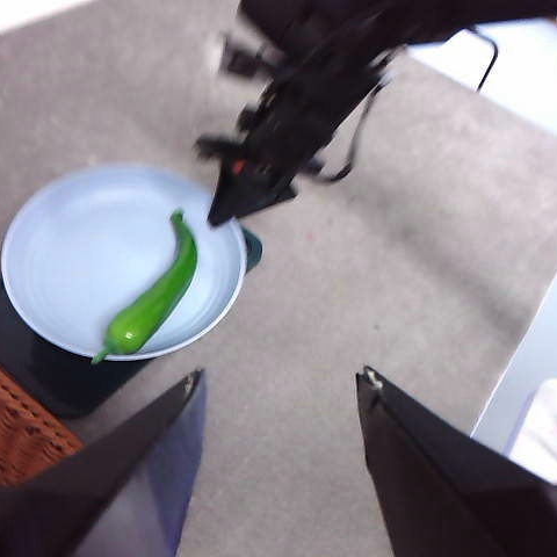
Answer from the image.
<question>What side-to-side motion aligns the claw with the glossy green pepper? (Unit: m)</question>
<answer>Left 0.120 m</answer>
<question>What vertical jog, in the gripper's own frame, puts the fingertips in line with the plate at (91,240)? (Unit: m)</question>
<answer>Down 0.071 m</answer>
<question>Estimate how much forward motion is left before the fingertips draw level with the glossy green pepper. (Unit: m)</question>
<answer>0.279 m</answer>
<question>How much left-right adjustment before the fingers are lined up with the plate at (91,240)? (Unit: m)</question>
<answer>Left 0.184 m</answer>
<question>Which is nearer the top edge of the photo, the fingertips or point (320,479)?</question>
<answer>The fingertips</answer>
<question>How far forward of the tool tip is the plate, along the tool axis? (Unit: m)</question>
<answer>0.371 m</answer>
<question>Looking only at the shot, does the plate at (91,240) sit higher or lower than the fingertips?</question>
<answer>Higher</answer>
